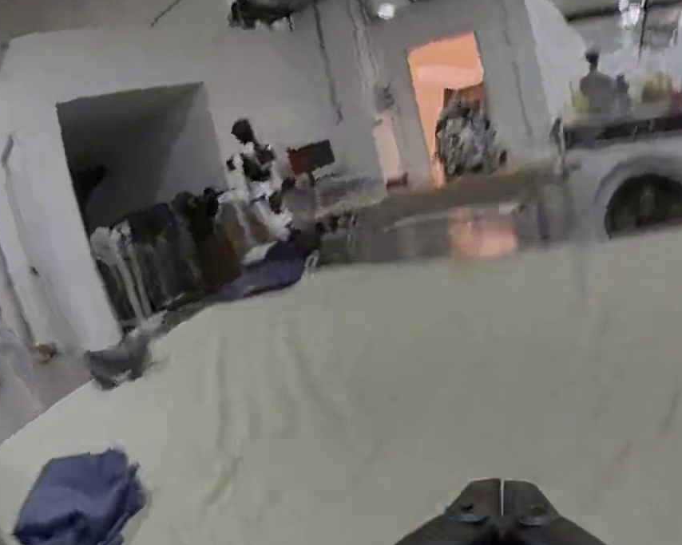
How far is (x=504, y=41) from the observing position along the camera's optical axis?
560.7 centimetres

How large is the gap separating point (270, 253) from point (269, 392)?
353.3 cm

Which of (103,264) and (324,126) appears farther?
(324,126)

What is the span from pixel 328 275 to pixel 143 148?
5.89 metres

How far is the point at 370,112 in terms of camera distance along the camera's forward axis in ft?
20.88

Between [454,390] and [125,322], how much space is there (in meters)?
4.61

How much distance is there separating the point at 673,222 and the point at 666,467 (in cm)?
137.1

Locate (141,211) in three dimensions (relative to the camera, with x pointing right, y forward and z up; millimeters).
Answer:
(-2300, 4960, 675)

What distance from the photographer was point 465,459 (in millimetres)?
437

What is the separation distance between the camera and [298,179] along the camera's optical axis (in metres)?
6.02

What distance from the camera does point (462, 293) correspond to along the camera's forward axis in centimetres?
90.1

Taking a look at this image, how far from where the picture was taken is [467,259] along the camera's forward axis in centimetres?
112.8

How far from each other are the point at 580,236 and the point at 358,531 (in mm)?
1413

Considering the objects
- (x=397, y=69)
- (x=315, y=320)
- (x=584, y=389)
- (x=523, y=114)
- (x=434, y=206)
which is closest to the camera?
(x=584, y=389)

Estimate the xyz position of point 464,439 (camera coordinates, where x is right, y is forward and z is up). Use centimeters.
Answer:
(12.9, 46.8, -18.6)

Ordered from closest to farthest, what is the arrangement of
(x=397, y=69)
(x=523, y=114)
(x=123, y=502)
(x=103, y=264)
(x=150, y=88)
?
(x=123, y=502), (x=103, y=264), (x=150, y=88), (x=523, y=114), (x=397, y=69)

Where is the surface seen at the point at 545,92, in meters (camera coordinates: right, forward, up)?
(2.705, 5.567, 2.578)

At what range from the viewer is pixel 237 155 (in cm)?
414.5

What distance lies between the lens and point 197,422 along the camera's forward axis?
0.71m

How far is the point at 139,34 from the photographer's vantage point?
15.212ft

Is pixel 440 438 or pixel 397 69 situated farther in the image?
pixel 397 69

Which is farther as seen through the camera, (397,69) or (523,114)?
(397,69)

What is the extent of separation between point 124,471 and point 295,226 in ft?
12.69
